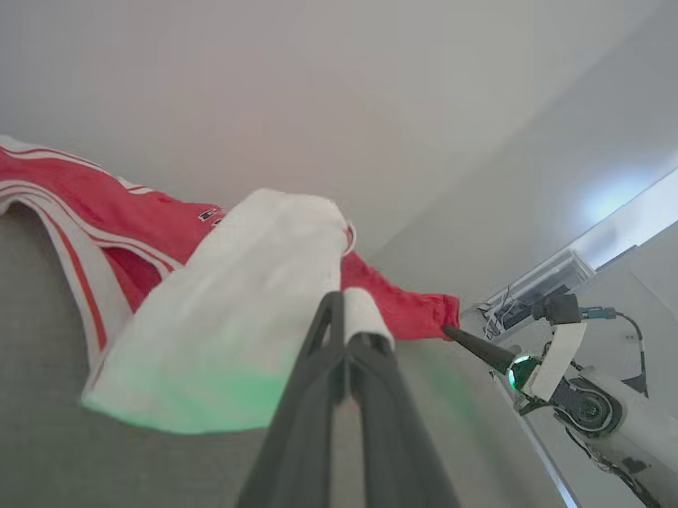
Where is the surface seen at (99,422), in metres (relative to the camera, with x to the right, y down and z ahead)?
(-0.112, 0.079, 0.164)

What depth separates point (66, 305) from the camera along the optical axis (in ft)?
0.632

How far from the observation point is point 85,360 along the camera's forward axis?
0.179m

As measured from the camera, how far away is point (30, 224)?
8.30 inches

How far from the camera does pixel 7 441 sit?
138 mm

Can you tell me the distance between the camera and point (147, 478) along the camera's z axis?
0.532ft

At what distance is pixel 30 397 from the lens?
153mm

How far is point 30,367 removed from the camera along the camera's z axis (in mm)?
161

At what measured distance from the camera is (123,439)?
0.167m

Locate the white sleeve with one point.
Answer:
(240, 310)

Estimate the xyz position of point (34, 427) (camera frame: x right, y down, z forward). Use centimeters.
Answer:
(-12.9, 7.4, 14.7)
